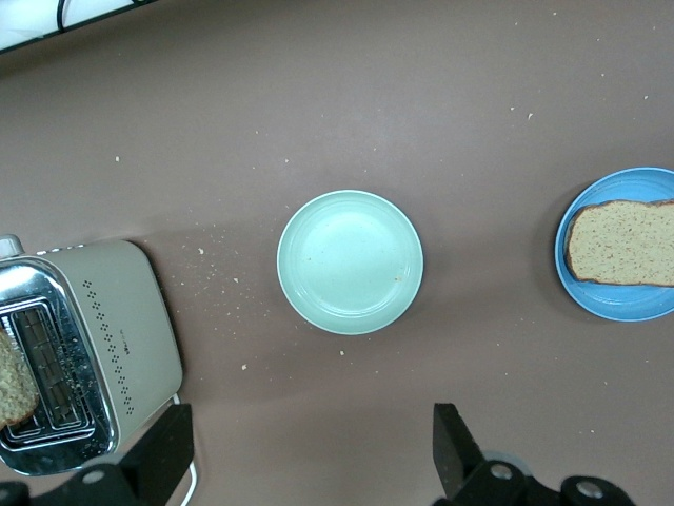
> Which side of the image would the toaster move toward on its way to the pale green plate seen at column 350, row 260, the left or the right?
Right
> Is a 15 centimetres forward movement of the gripper going to undershoot the toaster with the fingertips?
Yes
